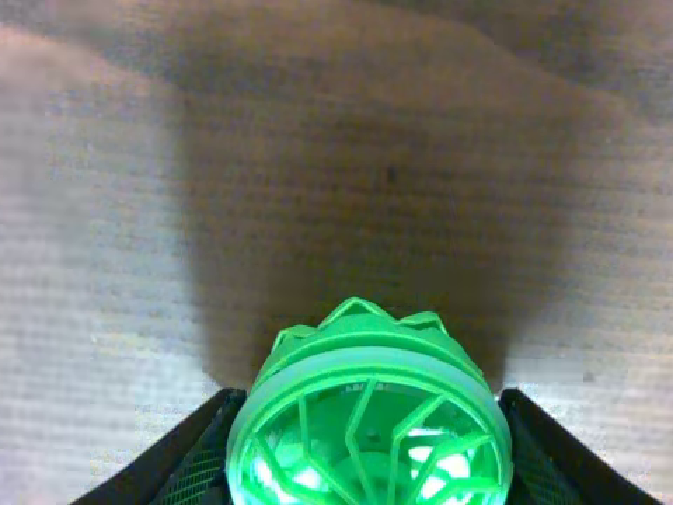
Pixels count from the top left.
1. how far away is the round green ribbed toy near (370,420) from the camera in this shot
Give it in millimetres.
74
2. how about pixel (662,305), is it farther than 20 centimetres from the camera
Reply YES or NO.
NO
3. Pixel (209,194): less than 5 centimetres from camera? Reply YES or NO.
NO
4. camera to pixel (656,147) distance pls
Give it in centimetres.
8
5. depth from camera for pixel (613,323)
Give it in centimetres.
9
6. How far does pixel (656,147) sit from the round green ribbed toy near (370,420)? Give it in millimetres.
72
